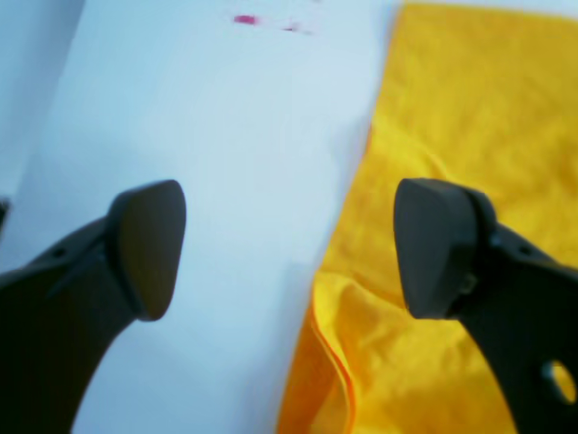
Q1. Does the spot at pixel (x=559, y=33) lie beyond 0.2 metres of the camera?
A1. yes

